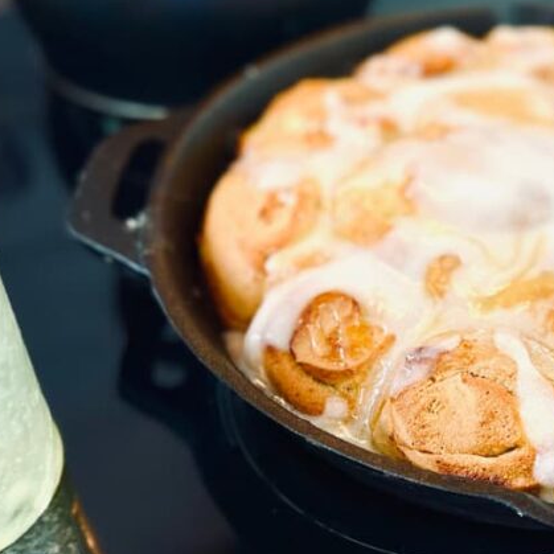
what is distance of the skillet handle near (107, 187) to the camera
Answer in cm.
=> 55.8 centimetres.
